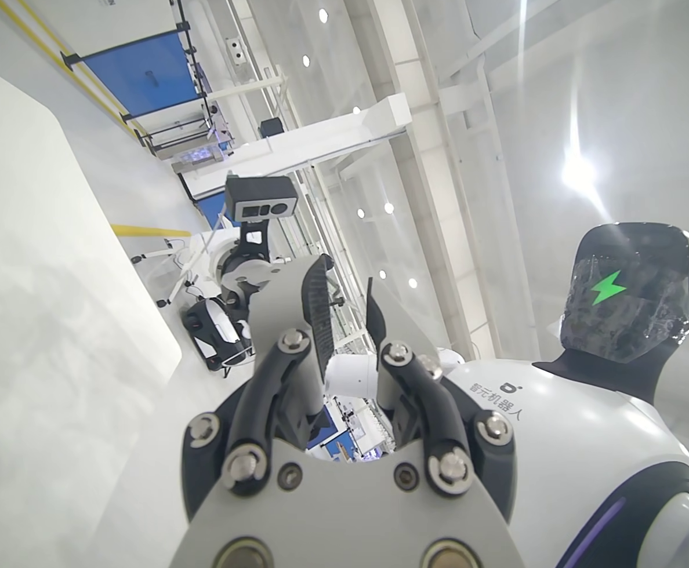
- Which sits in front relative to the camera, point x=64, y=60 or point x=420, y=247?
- Point x=64, y=60.
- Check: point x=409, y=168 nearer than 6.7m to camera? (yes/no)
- Yes.
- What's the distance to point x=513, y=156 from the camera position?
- 4.24m.
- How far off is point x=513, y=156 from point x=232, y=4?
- 6.16m.
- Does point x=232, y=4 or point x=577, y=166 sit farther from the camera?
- Point x=232, y=4.
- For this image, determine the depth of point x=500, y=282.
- 5.69m.
